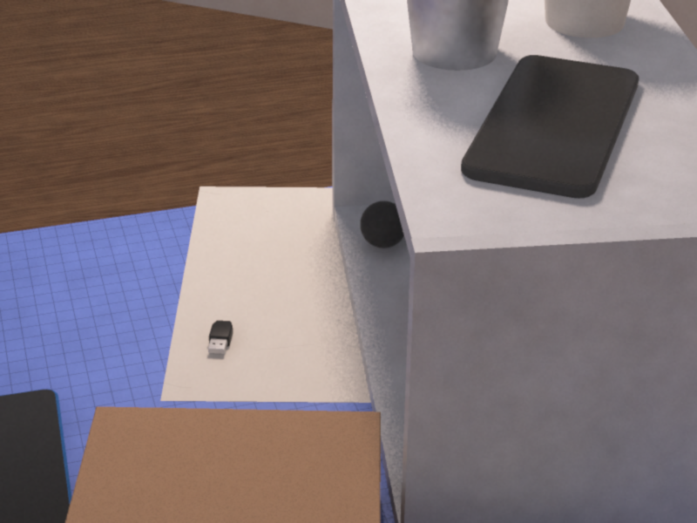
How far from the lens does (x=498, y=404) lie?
2.552ft

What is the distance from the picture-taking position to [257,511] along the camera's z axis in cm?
78.4

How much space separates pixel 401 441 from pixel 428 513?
0.101 meters

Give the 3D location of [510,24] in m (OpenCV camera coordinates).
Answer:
(0.112, -0.162, 0.956)

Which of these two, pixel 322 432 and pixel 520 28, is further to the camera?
pixel 520 28

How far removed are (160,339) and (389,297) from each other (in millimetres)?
173

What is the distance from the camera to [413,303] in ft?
2.405

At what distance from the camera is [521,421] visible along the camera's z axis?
0.787m

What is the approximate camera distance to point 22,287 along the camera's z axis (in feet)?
3.551

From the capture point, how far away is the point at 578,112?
83.0 centimetres

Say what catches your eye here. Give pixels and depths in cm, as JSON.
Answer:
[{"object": "USB stick", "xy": [219, 336], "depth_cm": 101.5}]

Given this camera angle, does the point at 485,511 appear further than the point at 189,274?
No

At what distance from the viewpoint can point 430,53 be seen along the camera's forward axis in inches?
35.20

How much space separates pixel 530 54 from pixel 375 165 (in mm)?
252

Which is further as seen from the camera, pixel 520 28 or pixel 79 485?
pixel 520 28

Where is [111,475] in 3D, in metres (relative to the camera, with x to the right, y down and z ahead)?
(-0.137, 0.124, 0.808)

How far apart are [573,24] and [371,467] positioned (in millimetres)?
334

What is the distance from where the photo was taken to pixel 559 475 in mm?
813
